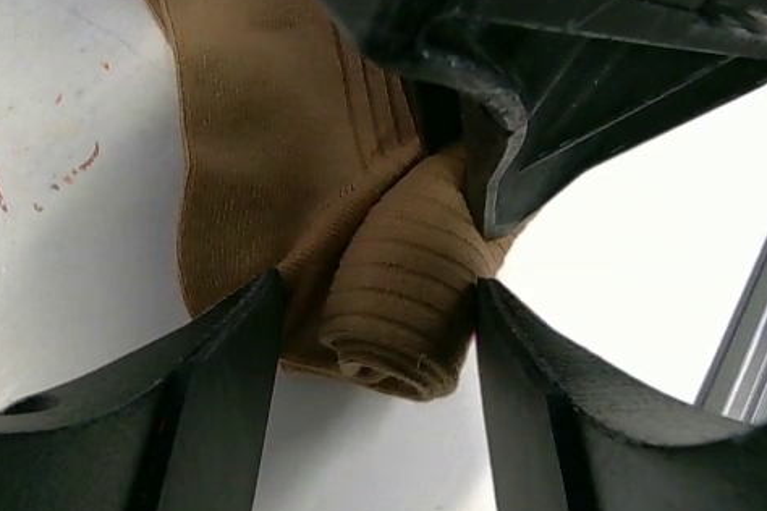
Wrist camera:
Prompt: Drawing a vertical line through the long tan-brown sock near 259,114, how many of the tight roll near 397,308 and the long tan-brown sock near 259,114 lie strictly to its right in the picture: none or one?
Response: One.

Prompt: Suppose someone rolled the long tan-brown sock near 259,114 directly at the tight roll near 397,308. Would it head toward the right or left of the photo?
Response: Right.

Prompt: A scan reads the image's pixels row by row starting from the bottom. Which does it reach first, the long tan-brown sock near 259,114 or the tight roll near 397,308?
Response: The tight roll.

